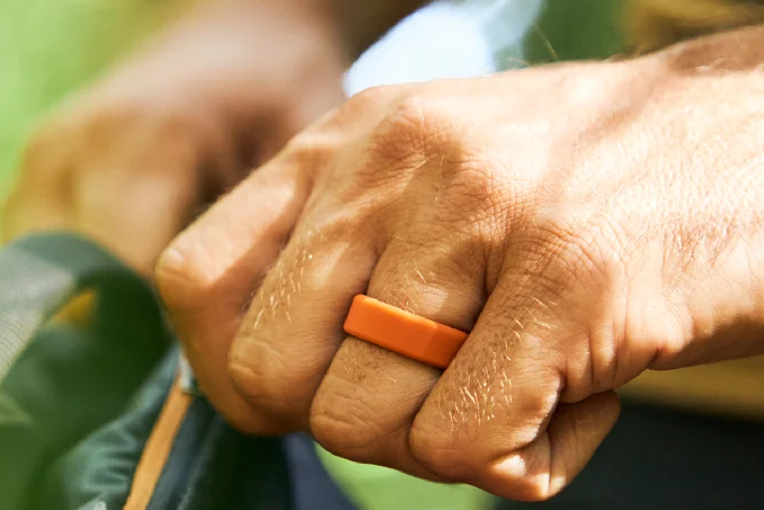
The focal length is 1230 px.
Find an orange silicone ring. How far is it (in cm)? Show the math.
Location: (403, 332)
Opposite edges: (349, 313), (458, 351)
Size in pixels = sqrt((458 - 349)^2 + (351 - 313)^2) = 115 px
Actual size ≈ 2.0 cm
Depth = focal length * actual size / size in pixels = 1230 * 2.0 / 115 = 21.4 cm
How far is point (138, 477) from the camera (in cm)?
24.5
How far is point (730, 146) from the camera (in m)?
0.217
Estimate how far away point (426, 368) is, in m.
0.216
